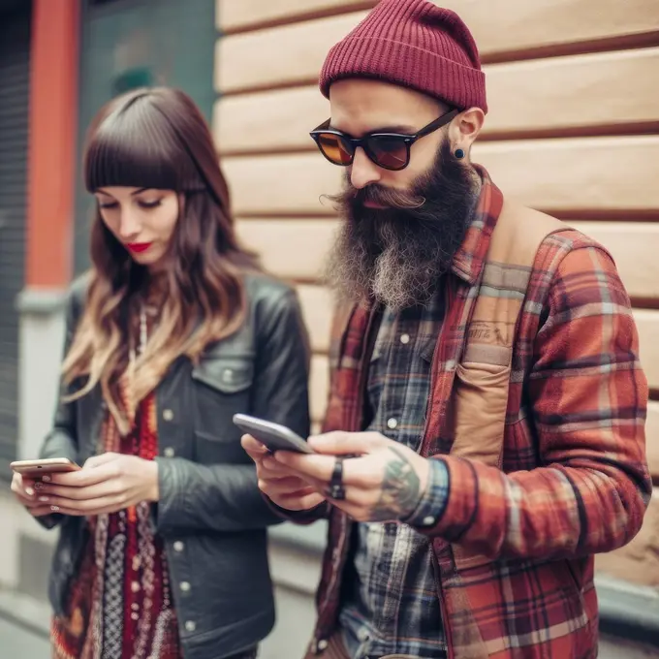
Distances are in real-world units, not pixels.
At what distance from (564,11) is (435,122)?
1.47 metres

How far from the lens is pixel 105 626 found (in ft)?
7.41

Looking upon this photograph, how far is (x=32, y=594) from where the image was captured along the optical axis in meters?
5.02

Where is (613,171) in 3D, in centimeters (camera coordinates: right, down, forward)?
(101, -56, 276)

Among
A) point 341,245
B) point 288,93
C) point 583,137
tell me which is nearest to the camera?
point 341,245

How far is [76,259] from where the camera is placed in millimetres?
5156

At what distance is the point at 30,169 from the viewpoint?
543 cm

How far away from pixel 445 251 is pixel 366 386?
435 millimetres

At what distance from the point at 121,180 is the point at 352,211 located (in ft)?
2.51

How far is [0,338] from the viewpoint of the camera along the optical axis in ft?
19.9

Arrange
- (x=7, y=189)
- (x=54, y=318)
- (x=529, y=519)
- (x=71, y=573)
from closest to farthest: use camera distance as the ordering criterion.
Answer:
1. (x=529, y=519)
2. (x=71, y=573)
3. (x=54, y=318)
4. (x=7, y=189)

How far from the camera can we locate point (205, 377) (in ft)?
7.72

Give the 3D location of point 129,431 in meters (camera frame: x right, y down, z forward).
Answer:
(-0.60, 0.31, 2.35)

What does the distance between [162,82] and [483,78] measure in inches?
128

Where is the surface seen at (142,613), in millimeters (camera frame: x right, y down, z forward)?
(-543, 827, 2262)

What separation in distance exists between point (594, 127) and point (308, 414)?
148 centimetres

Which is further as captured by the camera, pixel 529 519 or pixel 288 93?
pixel 288 93

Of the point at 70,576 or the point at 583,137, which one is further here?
the point at 583,137

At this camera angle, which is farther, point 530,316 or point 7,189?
point 7,189

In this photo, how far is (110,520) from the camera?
2320 millimetres

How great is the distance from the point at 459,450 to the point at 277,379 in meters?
0.82

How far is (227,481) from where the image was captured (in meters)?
2.29

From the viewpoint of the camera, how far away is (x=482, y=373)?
1.65 meters
